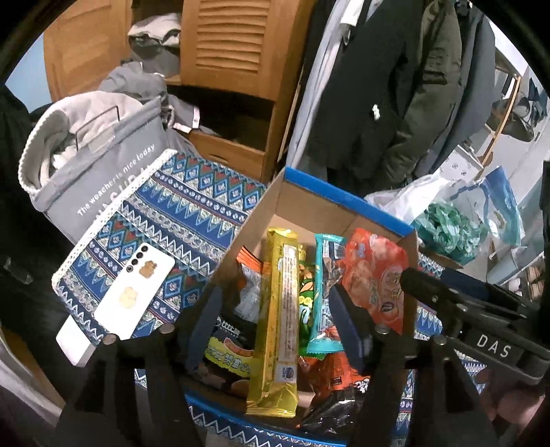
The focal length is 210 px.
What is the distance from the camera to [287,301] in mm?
197

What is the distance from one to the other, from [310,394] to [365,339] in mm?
237

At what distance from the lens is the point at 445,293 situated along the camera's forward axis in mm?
90

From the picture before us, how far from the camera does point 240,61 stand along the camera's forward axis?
473 millimetres

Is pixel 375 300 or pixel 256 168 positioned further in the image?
pixel 256 168

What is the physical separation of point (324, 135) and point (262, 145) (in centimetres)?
37.0

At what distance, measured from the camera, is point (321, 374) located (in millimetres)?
177

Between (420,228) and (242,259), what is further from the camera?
(420,228)

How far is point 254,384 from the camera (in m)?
0.145

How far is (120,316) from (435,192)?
0.758 metres

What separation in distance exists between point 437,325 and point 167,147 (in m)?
0.729

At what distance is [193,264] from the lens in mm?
317

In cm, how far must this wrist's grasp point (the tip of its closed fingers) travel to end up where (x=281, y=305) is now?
7.1

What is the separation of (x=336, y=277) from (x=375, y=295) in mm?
54

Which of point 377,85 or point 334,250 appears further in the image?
point 377,85

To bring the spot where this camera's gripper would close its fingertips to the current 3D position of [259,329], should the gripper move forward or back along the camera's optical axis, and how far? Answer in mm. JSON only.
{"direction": "forward", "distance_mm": 57}

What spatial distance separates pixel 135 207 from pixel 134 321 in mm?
211

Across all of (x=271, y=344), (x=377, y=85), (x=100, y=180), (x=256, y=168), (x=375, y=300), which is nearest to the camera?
(x=271, y=344)

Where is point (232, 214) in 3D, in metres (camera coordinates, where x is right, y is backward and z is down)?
(-0.075, -0.376, -0.031)

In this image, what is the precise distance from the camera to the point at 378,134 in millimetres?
462

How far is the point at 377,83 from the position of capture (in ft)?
1.197

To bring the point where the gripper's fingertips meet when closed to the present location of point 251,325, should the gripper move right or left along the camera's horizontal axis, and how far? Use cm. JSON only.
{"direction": "left", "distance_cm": 2.2}

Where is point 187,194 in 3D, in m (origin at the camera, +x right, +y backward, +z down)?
(-0.169, -0.382, -0.073)

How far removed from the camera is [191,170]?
0.403m

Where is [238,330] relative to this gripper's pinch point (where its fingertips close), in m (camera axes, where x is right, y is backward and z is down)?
(-0.034, -0.056, 0.061)

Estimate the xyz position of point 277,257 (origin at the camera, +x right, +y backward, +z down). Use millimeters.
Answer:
(4, -235, 29)

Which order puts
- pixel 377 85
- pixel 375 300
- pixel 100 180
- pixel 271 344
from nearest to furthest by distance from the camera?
pixel 271 344, pixel 375 300, pixel 100 180, pixel 377 85
